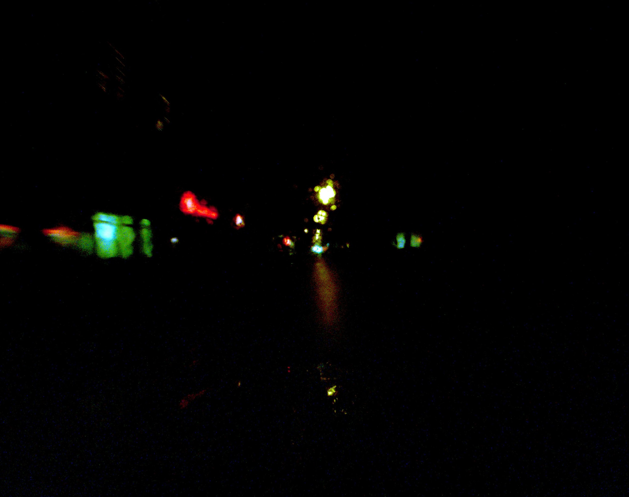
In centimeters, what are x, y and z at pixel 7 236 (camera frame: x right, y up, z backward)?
(-946, 44, -678)

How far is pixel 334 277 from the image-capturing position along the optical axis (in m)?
11.6

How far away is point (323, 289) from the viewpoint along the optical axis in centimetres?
855

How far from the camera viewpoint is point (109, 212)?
31.2ft

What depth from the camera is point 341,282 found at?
32.7ft

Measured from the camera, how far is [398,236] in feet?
81.8

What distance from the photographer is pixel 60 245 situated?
797cm

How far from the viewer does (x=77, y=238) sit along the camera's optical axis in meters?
8.73

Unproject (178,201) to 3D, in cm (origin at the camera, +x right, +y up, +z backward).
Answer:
(-717, 260, -1158)

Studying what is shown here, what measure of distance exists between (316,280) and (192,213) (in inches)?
323

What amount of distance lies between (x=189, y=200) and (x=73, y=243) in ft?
16.9

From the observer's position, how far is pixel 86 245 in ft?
29.0

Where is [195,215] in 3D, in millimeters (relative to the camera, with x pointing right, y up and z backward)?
(-7129, 2125, -13116)

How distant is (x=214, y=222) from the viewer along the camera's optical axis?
15.4 m
